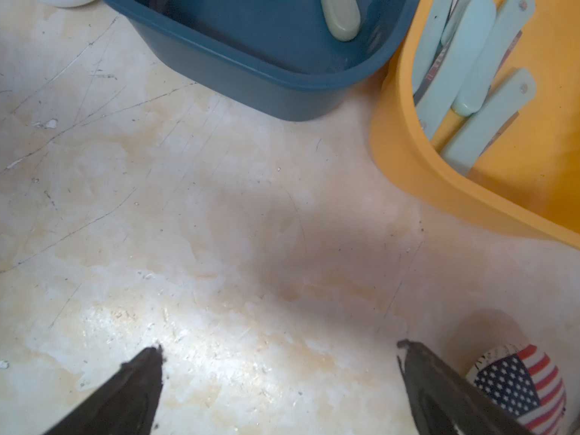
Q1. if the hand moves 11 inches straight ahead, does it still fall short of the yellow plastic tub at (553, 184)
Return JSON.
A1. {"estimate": false}

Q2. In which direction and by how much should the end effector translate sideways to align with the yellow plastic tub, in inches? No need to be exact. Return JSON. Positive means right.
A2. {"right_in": 8}

